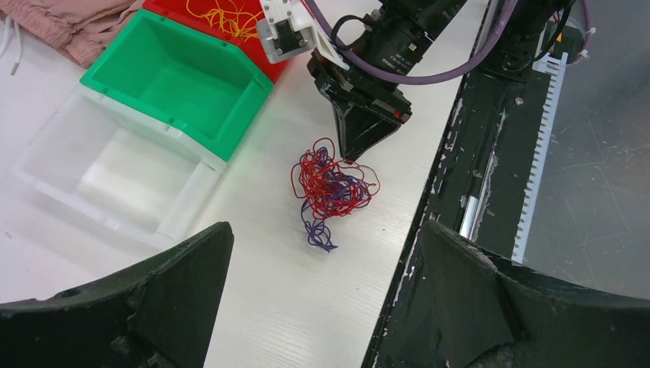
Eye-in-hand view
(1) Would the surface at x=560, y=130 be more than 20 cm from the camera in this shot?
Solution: yes
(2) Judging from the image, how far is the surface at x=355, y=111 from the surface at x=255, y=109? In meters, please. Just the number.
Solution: 0.156
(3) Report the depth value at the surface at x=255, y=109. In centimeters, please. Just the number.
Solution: 42.0
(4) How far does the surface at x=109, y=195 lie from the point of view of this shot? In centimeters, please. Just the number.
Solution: 41.1
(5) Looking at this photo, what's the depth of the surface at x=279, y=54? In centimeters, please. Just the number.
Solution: 26.2
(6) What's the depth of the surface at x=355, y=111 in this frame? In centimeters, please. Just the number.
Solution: 32.2
